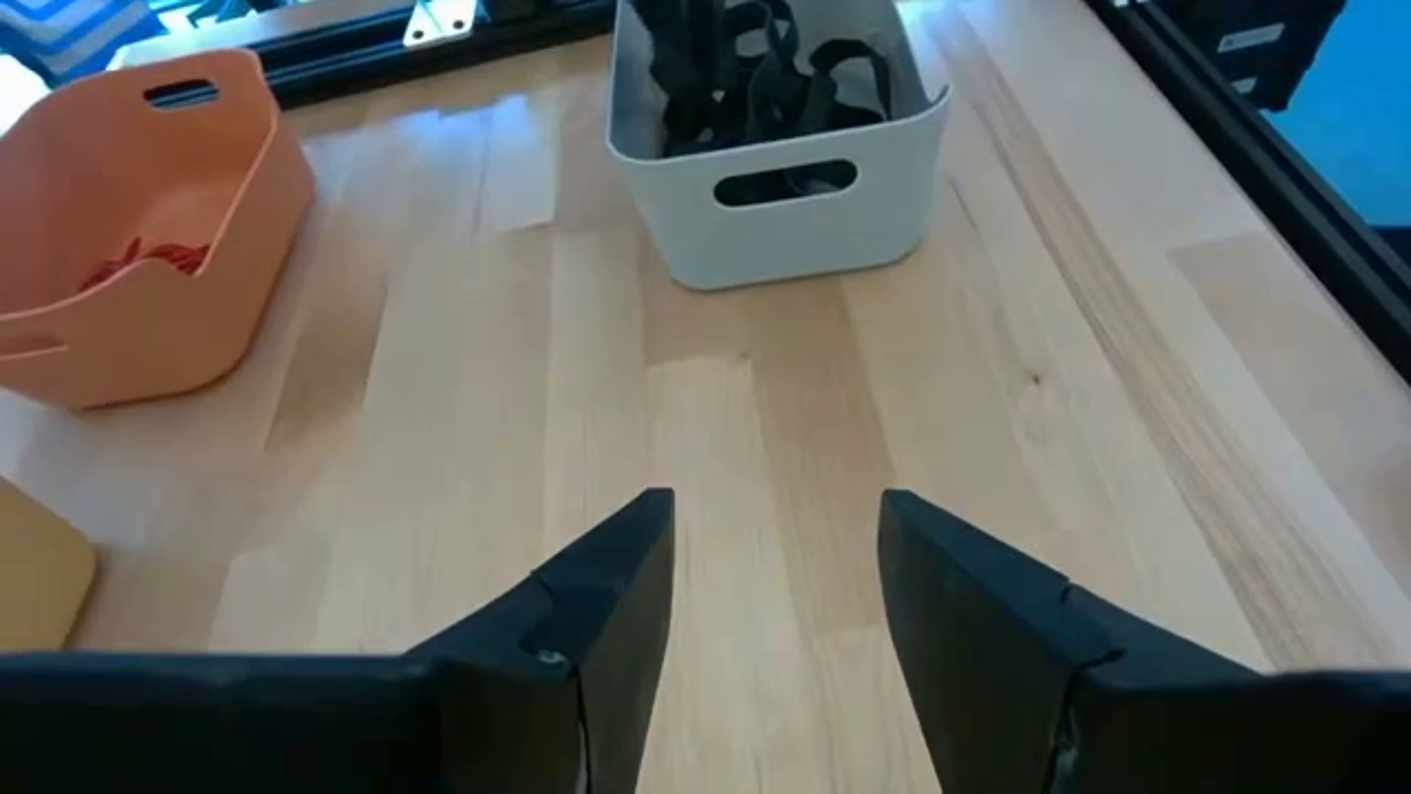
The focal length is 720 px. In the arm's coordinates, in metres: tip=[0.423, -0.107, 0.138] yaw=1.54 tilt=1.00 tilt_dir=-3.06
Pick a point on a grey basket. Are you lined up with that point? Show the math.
Grey basket: at (779, 210)
Going straight down, the gripper lands at: (826, 740)
Gap right in the image: about 0.001 m
Gap up in the image: about 0.193 m
Image right, in the arm's axes = (cos(yaw), sin(yaw)) = (cos(1.54), sin(1.54)) = (0.031, 1.000)
Image up, in the arm's axes = (-sin(yaw), cos(yaw)) = (-1.000, 0.031)
Move = gap right * image right + gap up * image up = 0.001 * (0.031, 1.000) + 0.193 * (-1.000, 0.031) = (-0.193, 0.007) m
Goal = tip + move = (0.423, -0.107) + (-0.193, 0.007) = (0.230, -0.100) m
Distance to move = sqrt((-0.193)^2 + 0.007^2) = 0.193 m
Lined up (within 0.02 m)? 0.193 >= 0.02, so no
